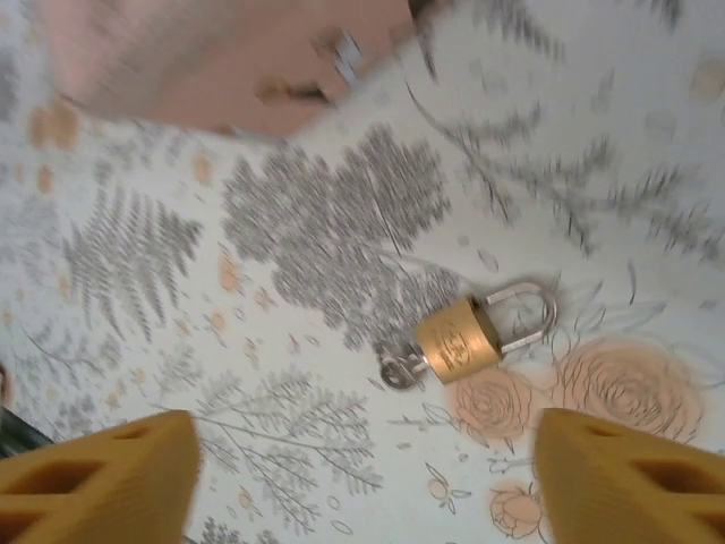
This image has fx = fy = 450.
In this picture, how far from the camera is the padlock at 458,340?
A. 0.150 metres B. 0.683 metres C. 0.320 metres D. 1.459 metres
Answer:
A.
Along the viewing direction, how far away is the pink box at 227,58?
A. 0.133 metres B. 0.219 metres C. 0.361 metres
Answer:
A.
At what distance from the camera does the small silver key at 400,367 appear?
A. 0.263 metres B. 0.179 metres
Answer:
B.
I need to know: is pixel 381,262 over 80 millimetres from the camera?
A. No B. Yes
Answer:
B.
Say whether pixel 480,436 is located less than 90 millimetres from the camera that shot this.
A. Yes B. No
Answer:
B.
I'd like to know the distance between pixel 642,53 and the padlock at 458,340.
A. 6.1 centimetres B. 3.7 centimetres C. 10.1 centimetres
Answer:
C.
